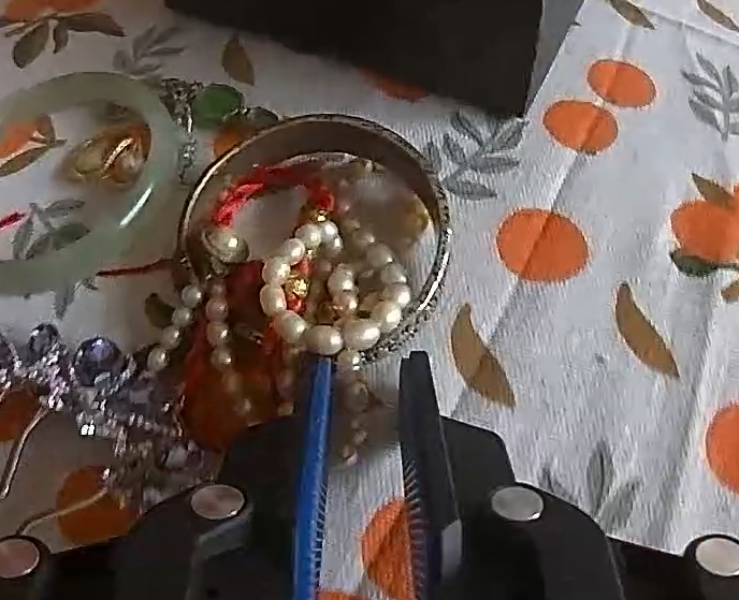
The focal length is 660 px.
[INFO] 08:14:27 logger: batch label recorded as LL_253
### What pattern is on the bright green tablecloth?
The tablecloth is white, with oranges and leaves.

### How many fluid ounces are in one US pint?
16 US fluid ounces.

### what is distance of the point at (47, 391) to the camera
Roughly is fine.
Approx. 0.12 metres.

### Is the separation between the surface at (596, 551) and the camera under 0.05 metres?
No.

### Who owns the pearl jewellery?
I can't tell from the photo who owns it.

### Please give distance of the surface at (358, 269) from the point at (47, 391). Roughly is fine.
Approx. 0.07 metres.

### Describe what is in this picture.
A gripper with one blue and one black finger reaches toward a pile of jewellery, including bangles and strings of pearly beads, on a printed cloth near a black object.

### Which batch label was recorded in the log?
The recorded batch label was LL_253.

